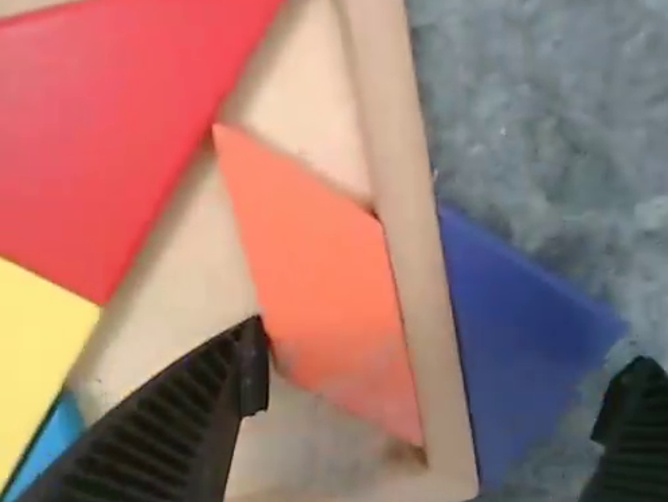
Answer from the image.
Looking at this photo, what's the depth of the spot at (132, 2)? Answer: Approximately 103 mm.
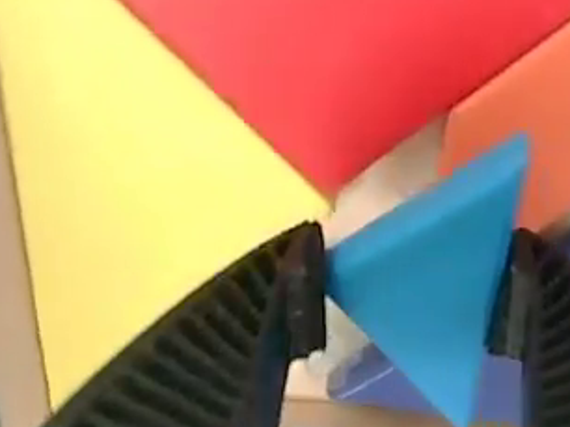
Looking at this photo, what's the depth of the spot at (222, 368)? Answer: Approximately 99 mm.
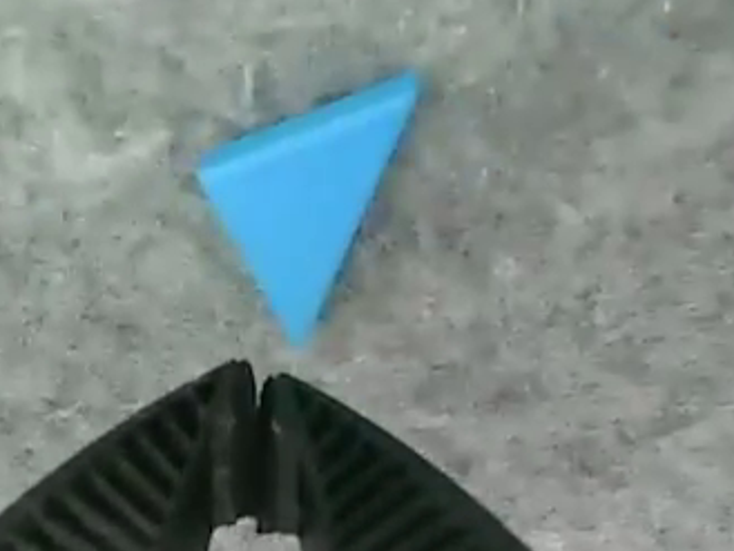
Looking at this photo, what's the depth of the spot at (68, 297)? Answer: Approximately 171 mm.
